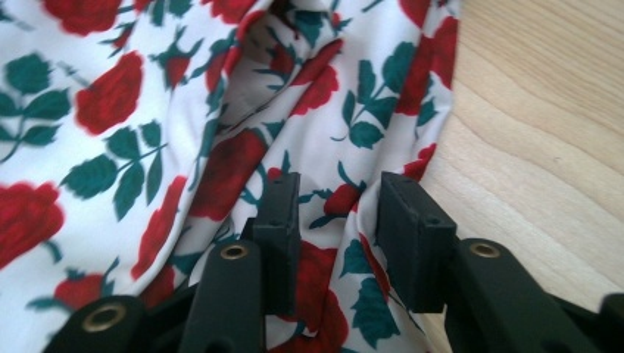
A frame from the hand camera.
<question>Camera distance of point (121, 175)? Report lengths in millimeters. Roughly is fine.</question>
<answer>94 mm</answer>
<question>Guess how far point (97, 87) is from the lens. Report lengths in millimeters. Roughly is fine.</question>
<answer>123 mm</answer>
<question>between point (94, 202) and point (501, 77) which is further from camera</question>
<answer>point (501, 77)</answer>
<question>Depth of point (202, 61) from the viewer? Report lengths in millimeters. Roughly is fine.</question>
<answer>95 mm</answer>
